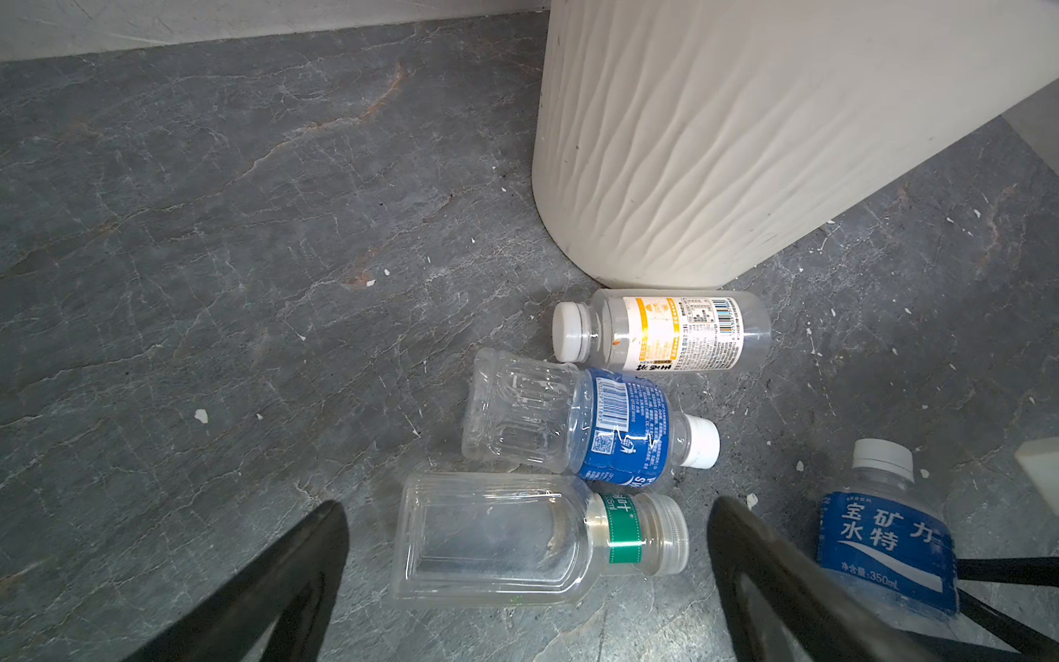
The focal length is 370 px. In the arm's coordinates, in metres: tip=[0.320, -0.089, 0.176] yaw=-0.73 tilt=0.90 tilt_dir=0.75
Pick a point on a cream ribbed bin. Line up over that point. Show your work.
Cream ribbed bin: pixel (715, 143)
Going straight down, the gripper lands at: (501, 512)
Gap right in the picture ~ 0.088 m
Gap up in the picture ~ 0.142 m
Picture right, in the arm's axes = (cos(yaw), sin(yaw)) = (cos(-0.73), sin(-0.73)) = (0.745, -0.667)
Picture up, in the arm's axes = (-sin(yaw), cos(yaw)) = (0.667, 0.745)
Move = gap right * picture right + gap up * picture up = 0.088 * (0.745, -0.667) + 0.142 * (0.667, 0.745) = (0.160, 0.047) m
Goal = tip + move = (0.320, -0.089) + (0.160, 0.047) = (0.480, -0.042) m
Distance to move = sqrt(0.160**2 + 0.047**2) = 0.167 m
Lined up already (within 0.02 m)? 0.167 >= 0.02, so no
